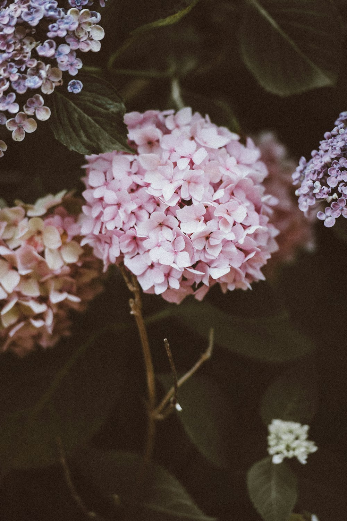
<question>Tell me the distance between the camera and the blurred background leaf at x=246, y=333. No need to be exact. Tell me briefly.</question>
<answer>652 mm, roughly.</answer>
